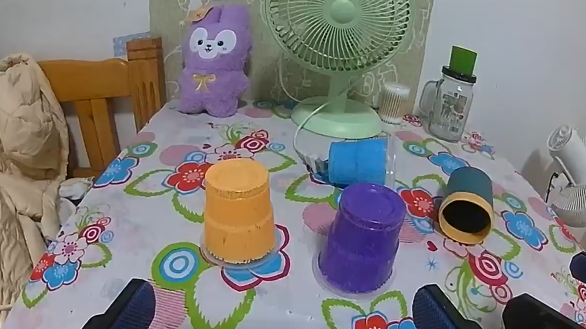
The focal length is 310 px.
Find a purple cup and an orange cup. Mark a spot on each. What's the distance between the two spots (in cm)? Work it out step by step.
Purple cup: at (362, 239), depth ≈ 22.5 cm
Orange cup: at (238, 212), depth ≈ 24.6 cm
Difference across the image ≈ 9.7 cm
Depth difference = 24.6 - 22.5 = 2.1 cm
Straight-line distance = √(difference across the image² + depth difference²) = √(9.7² + 2.1²) = 9.9 cm
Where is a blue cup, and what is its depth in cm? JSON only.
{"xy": [357, 161], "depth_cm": 35.9}
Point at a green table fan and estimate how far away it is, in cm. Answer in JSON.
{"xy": [339, 43], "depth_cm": 40.1}
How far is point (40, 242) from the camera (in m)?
0.39
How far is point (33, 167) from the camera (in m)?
0.52
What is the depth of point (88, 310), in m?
0.22
